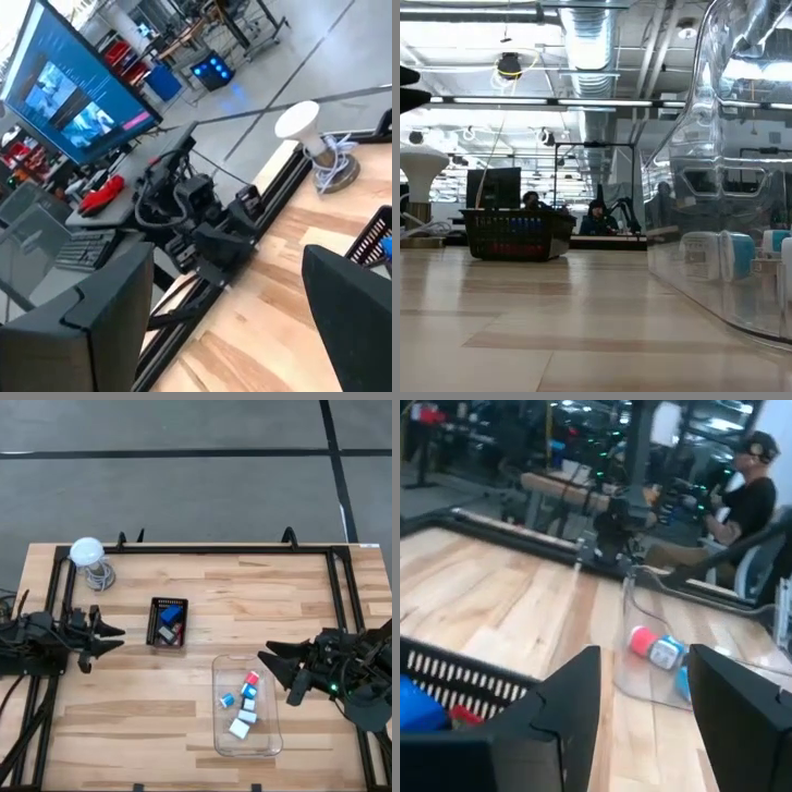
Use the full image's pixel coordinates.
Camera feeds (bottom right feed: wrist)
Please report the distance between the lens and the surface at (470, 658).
About 304 millimeters.
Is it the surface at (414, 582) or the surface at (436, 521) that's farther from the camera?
The surface at (436, 521).
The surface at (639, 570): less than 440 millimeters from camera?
Nope.
